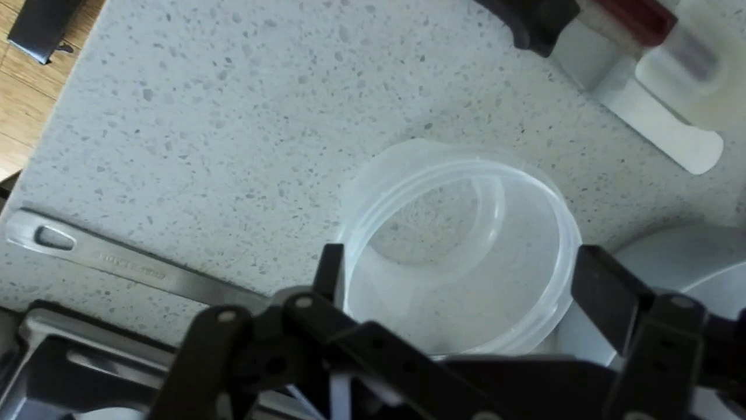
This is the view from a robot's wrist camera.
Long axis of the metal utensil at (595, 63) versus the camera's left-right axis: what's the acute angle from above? roughly 31 deg
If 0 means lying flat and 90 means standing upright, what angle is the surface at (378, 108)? roughly 0 deg
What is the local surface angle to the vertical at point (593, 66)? roughly 88 deg
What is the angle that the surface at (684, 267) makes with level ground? roughly 79 deg
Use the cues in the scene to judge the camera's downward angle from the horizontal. roughly 63 deg
